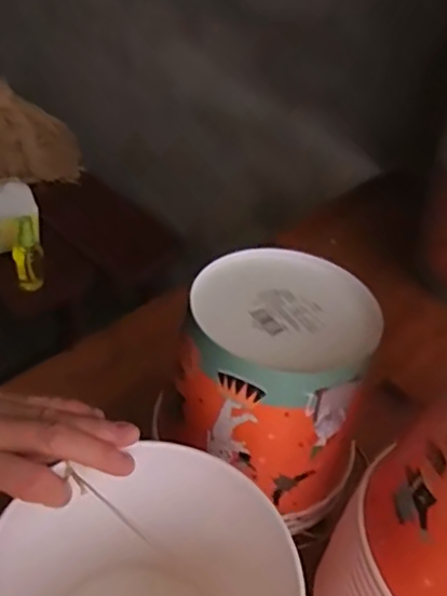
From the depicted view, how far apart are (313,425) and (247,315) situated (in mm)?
86

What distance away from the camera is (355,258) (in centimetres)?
76.0

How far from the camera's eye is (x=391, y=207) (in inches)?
30.10

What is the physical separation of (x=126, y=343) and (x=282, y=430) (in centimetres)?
23.5

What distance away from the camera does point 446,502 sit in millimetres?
304

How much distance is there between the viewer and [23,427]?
1.080 ft

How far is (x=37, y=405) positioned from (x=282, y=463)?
174 millimetres

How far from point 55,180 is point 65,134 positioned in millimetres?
92

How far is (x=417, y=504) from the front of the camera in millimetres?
322

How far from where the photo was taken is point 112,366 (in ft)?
1.961

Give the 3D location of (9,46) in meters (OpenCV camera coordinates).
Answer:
(-0.508, -0.585, 1.469)

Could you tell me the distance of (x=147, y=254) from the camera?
42.82 inches

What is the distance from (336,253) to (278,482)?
0.390 meters

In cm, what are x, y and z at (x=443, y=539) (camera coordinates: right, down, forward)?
(10.5, 11.8, 30.8)

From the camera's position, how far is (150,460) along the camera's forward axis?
37.1 cm

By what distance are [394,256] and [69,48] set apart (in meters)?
1.096

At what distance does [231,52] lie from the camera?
1.138 metres

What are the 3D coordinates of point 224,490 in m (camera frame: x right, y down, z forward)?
(-0.001, 0.121, 0.386)
